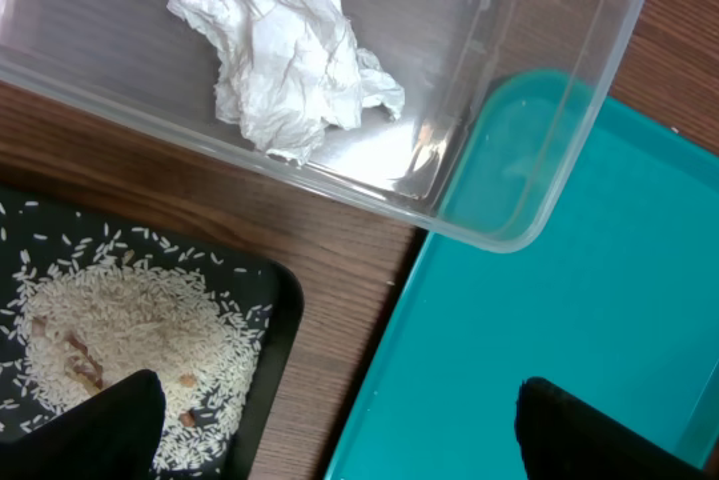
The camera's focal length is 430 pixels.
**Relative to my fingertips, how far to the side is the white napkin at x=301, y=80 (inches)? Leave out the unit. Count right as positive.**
-0.8

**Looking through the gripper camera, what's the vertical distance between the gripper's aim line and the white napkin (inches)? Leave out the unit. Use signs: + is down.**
-1.9

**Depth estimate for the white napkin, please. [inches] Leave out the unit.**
8.4

